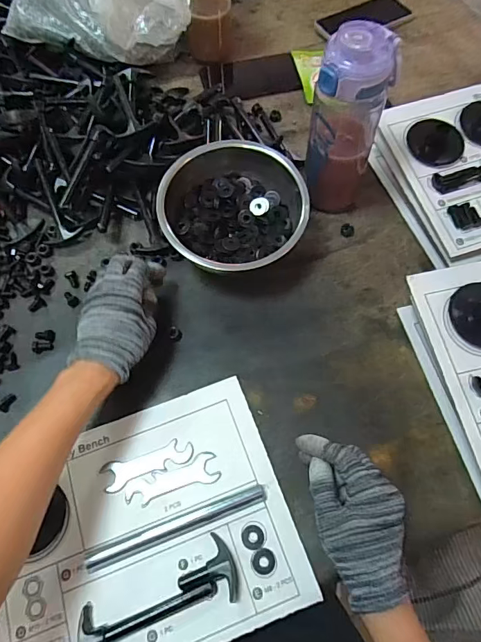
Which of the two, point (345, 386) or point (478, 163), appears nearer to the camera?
point (345, 386)

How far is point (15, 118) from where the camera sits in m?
0.590

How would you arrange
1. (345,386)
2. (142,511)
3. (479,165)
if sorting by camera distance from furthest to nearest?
1. (479,165)
2. (345,386)
3. (142,511)

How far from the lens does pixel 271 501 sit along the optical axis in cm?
42.2

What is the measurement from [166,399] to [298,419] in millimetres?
146

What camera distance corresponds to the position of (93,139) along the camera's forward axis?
1.829ft

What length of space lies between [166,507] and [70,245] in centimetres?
35.1

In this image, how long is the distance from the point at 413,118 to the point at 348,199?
0.443 ft

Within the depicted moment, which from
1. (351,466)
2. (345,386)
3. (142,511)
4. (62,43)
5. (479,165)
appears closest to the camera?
(351,466)

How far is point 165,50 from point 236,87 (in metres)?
0.137

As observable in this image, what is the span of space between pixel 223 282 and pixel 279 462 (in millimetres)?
220

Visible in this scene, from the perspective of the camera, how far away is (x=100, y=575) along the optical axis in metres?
0.401

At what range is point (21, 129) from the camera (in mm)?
583

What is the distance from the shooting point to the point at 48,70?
26.48 inches

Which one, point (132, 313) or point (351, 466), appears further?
point (132, 313)

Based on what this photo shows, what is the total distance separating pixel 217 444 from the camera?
446 mm

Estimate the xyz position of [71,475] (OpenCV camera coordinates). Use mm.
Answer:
(-173, 158, 437)

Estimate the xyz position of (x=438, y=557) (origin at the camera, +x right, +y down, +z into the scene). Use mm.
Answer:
(433, 516, 936)

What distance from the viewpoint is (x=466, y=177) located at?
0.520 m

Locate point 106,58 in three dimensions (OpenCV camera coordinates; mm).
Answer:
(-209, -408, 665)

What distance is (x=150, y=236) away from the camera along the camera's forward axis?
55.2cm

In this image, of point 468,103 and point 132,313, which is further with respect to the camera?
point 468,103

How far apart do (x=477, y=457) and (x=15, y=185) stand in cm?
63.6
